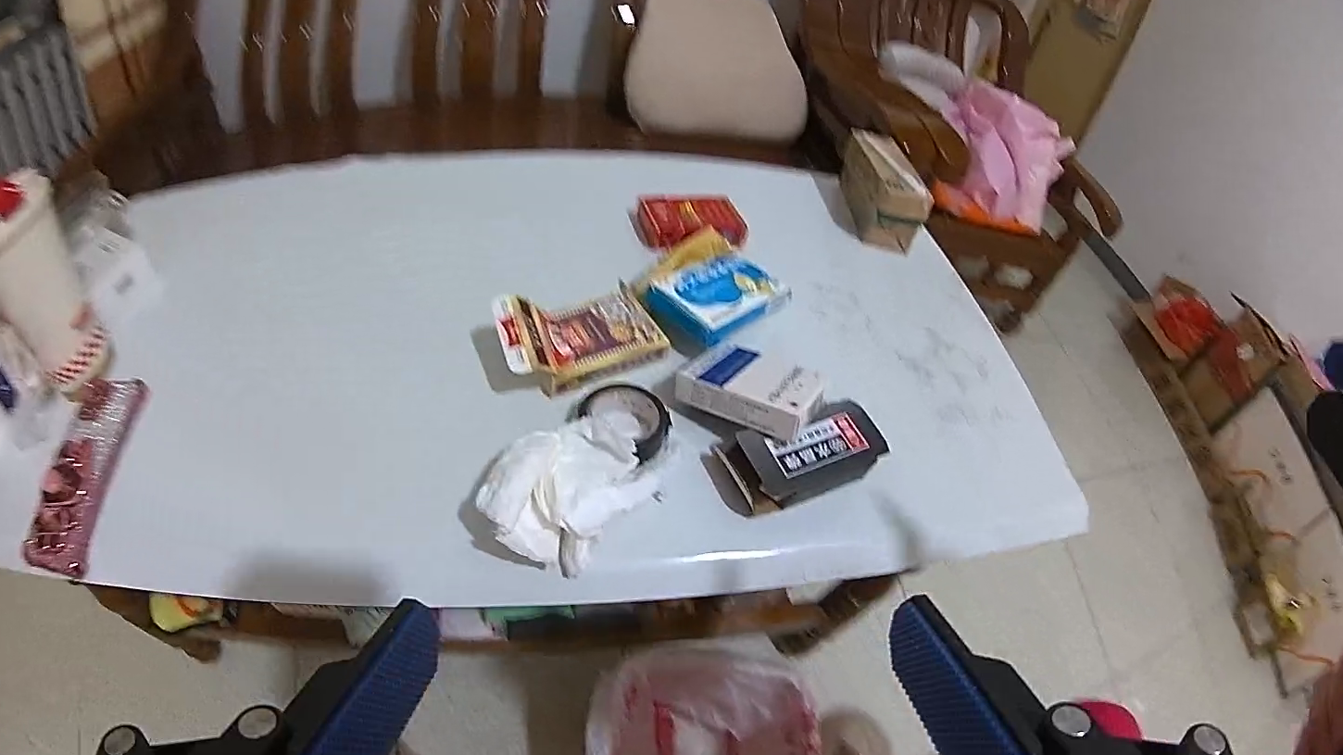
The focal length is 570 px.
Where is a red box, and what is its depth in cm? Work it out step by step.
Position in the image: (690, 219)
Endpoints: (633, 223), (746, 223)
Apparent span = 746 - 633 = 113 px
Real span: about 10.0 cm
Distance = focal length * real span / apparent span = 570 * 10.0 / 113 = 50.4 cm
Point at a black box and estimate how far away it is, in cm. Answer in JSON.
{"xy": [808, 458], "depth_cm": 33.5}
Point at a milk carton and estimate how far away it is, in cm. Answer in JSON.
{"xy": [885, 189], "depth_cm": 47.7}
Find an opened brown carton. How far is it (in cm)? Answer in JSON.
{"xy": [580, 337], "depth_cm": 37.3}
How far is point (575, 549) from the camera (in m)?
0.293
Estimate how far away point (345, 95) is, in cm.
102.6
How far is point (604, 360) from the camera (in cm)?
36.3
